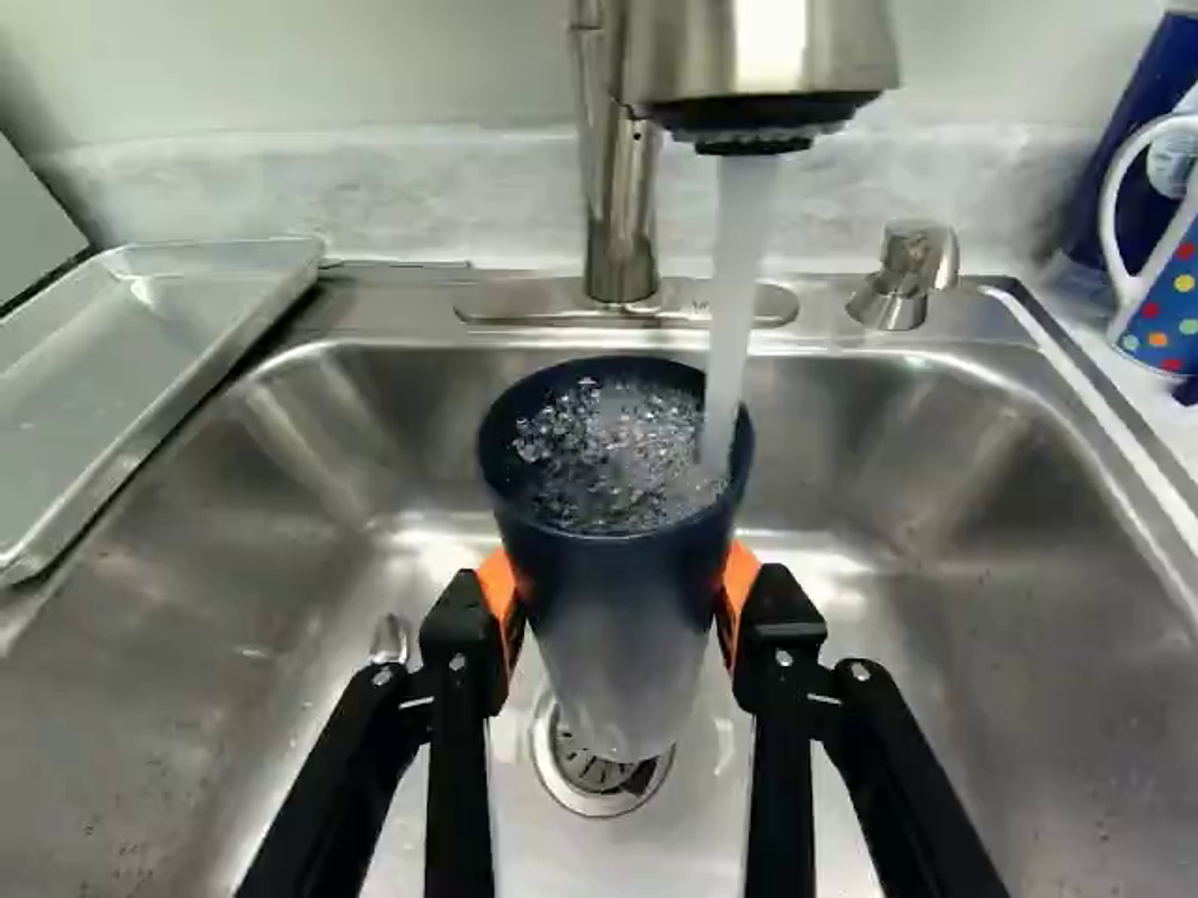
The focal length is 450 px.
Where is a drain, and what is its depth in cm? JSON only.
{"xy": [588, 784], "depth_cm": 33.2}
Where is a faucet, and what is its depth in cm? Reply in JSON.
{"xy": [738, 75], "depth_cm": 7.4}
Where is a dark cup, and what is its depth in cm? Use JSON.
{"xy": [639, 700], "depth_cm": 14.1}
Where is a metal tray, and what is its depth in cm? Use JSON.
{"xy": [122, 345], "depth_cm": 34.5}
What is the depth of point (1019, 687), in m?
0.270
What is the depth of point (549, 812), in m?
0.322
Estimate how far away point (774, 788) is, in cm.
9.3
